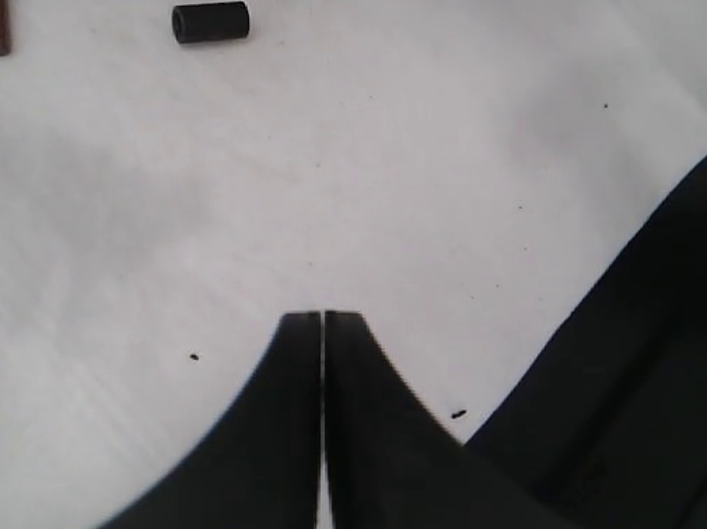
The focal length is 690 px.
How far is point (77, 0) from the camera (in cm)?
32.1
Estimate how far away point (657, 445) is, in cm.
37.4
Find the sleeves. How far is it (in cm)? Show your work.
Position in the image: (210, 21)
Endpoints: (173, 25), (248, 20)
Size in pixels = sqrt((248 - 173)^2 + (25 - 20)^2) = 75 px
Actual size ≈ 3.6 cm
Depth = focal length * actual size / size in pixels = 690 * 3.6 / 75 = 33.1 cm
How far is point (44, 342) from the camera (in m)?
0.278
